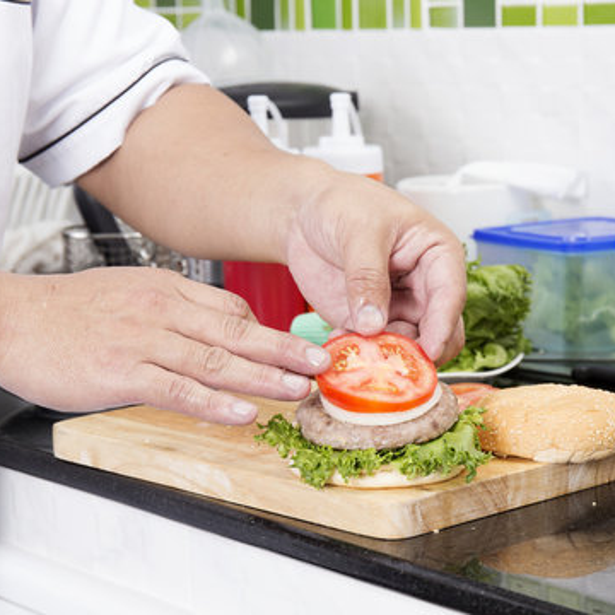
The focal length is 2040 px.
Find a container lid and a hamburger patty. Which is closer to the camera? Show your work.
Container lid: at (586, 234), depth ≈ 173.3 cm
Hamburger patty: at (376, 433), depth ≈ 131.4 cm
Comparison: 131.4 < 173.3
Closer to the camera: hamburger patty
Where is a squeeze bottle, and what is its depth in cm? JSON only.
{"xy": [267, 277], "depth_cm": 176.4}
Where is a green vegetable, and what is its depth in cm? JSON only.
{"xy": [373, 458], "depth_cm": 129.6}
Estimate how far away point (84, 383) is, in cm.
124.8
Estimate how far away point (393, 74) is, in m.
2.073
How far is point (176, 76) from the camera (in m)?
1.612
